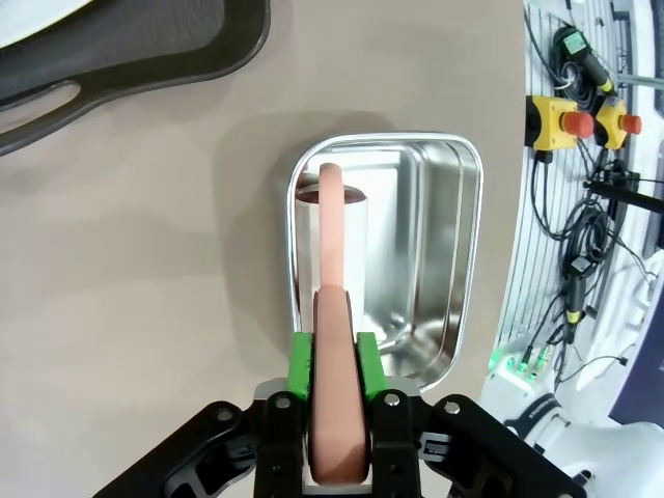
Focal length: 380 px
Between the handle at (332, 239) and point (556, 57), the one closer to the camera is the handle at (332, 239).
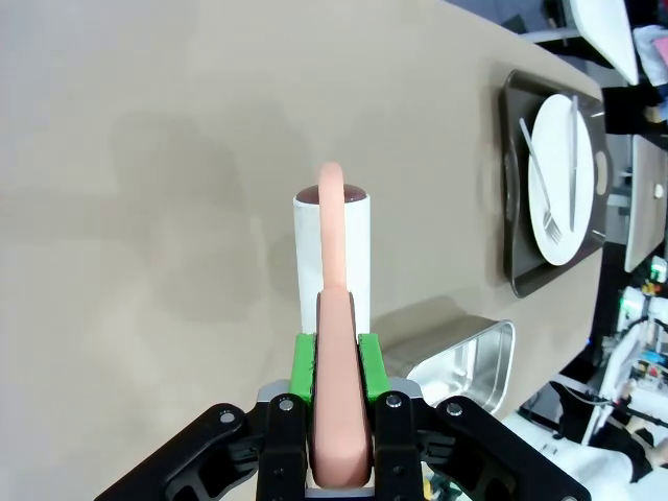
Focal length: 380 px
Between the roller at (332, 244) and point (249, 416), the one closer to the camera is point (249, 416).
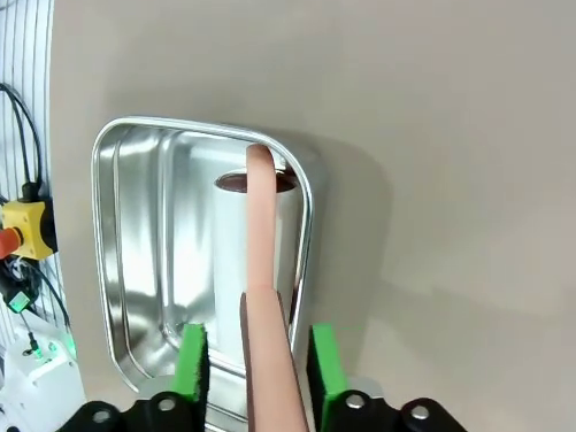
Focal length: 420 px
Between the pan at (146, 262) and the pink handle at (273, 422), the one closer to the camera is the pink handle.
